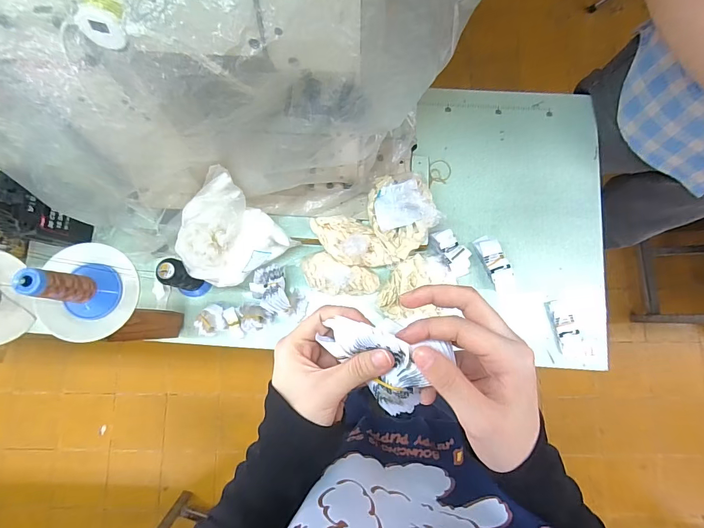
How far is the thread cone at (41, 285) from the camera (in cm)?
43.0
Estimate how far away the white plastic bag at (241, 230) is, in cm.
62.4
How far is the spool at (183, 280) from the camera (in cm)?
65.2
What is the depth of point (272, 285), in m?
0.651
